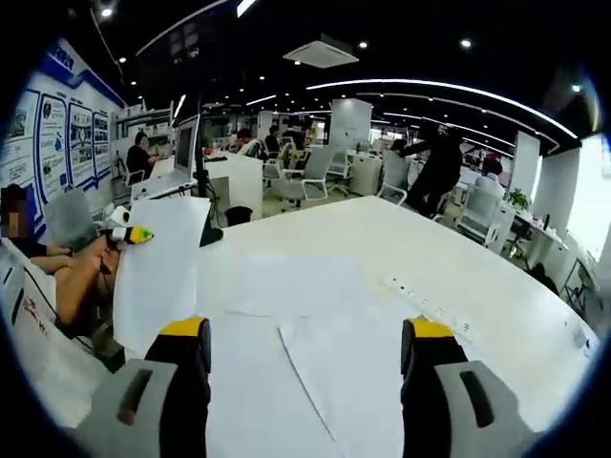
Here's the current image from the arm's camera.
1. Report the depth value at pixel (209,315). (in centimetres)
32.9
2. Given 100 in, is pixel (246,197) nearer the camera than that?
yes
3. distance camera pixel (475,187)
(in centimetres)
159.9
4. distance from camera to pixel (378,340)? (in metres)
0.305
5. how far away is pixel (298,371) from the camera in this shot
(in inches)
9.9
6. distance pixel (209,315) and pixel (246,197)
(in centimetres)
191.6
